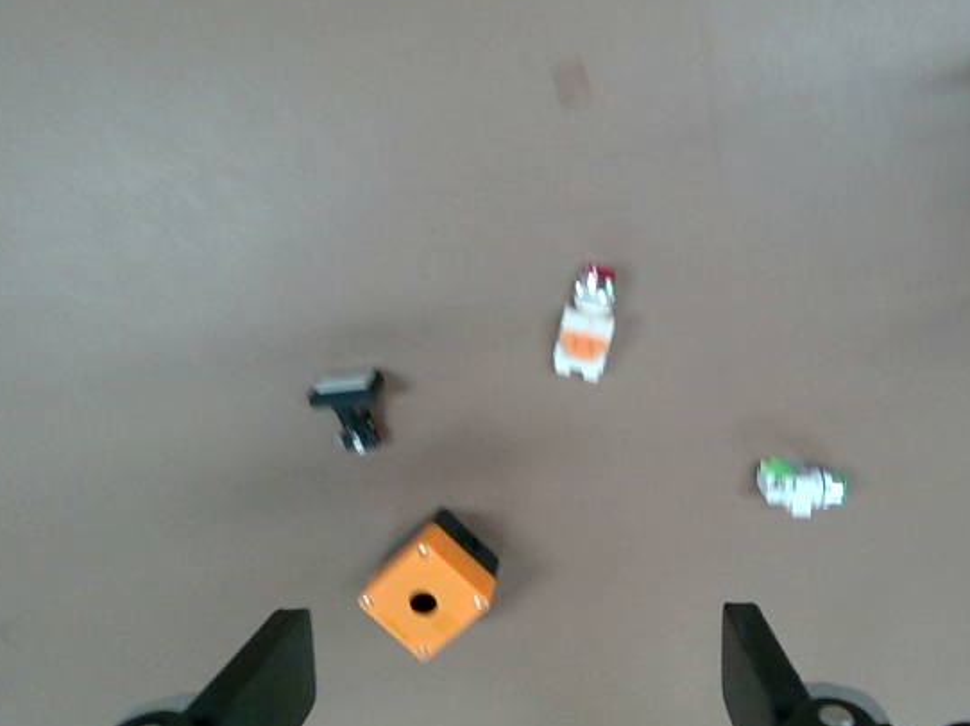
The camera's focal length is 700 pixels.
measured depth of the orange box at (435, 585) ... 521 mm
the orange box at (435, 585) physical width ... 97 mm
